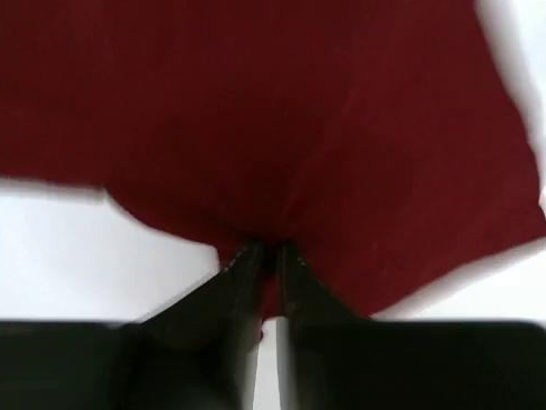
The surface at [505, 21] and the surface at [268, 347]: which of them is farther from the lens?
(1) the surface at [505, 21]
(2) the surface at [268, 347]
(2) the surface at [268, 347]

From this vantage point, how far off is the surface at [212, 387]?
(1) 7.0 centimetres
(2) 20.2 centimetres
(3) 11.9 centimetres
(1) 7.0 centimetres

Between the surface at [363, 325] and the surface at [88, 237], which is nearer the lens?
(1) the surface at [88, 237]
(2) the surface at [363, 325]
(2) the surface at [363, 325]

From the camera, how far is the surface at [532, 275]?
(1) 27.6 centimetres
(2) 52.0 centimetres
(1) 27.6 centimetres

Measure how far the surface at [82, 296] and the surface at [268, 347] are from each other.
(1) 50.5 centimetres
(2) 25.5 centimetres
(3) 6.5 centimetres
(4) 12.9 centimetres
(4) 12.9 centimetres

